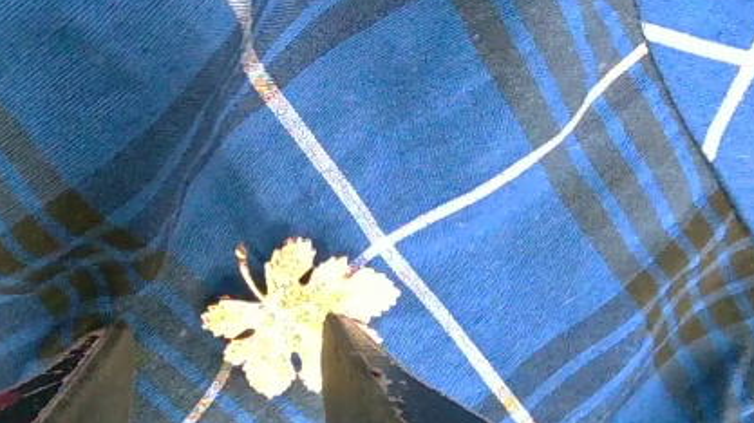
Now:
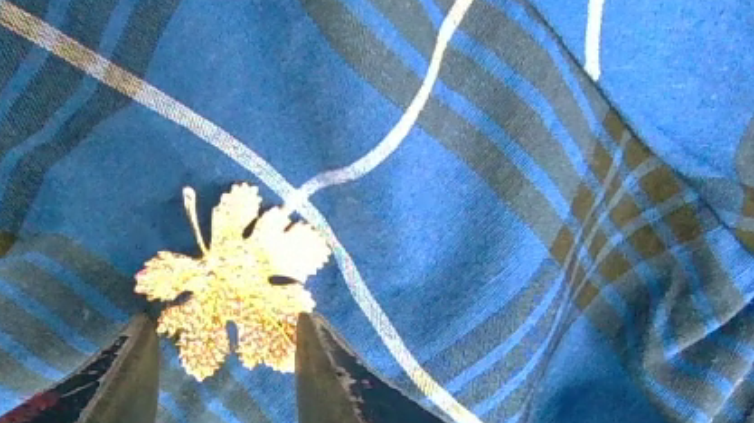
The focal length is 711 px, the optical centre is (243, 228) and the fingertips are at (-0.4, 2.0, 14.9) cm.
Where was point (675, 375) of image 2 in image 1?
out of view
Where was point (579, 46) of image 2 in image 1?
[701, 130]
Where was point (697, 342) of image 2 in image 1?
out of view
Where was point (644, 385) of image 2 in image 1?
out of view
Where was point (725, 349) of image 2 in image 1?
out of view
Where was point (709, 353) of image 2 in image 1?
out of view
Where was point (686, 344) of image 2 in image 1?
out of view
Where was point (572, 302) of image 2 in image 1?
[651, 359]
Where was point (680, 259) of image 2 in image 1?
out of view
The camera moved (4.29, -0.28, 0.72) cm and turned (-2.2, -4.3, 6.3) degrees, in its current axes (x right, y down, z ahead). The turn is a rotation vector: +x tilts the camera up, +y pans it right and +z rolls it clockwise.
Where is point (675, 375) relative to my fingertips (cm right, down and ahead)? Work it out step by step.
Match in image 1: out of view, so can't triangulate
Estimated depth: about 15.4 cm
Right of the camera = (x - centre x) * depth / focal length = (675 - 243) * 15.4 / 711 = 9.4 cm
Down from the camera = (y - centre y) * depth / focal length = (375 - 228) * 15.4 / 711 = 3.2 cm
From the fingertips = (right, down, depth) - fingertips = (9.4, 3.2, 15.4) - (-0.4, 2.0, 14.9) = (9.8, 1.2, 0.5) cm
Between the fingers? no
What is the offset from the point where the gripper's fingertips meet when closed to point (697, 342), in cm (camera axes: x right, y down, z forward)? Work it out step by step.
Match in image 1: out of view, so can't triangulate
Estimated depth: about 15.4 cm
Right of the camera: about 10.0 cm
Down from the camera: about 2.5 cm
From the fingertips = (right, down, depth) - fingertips = (10.0, 2.5, 15.4) - (-0.4, 2.0, 14.9) = (10.4, 0.5, 0.5) cm
Between the fingers? no
